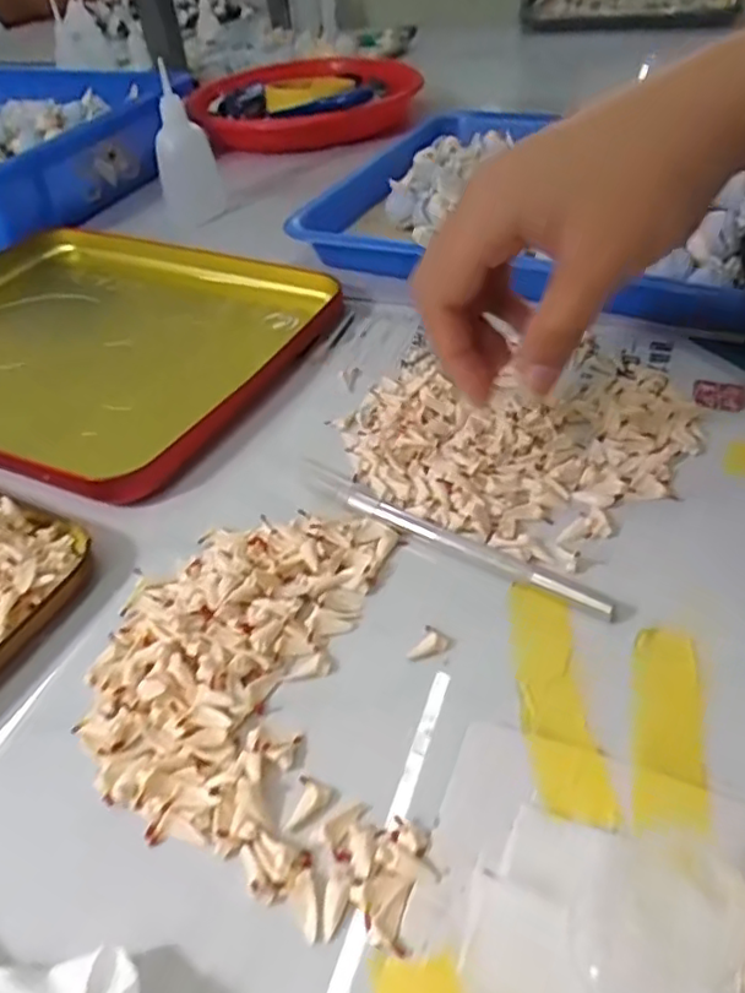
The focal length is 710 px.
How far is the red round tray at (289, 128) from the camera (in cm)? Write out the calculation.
Endpoints: (186, 111), (423, 84)
Actual size ~ 23.1 cm
Size in pixels = sqrt((423 - 186)**2 + (111 - 84)**2) = 239 px
Distance = focal length * actual size / size in pixels = 710 * 23.1 / 239 = 68.6 cm
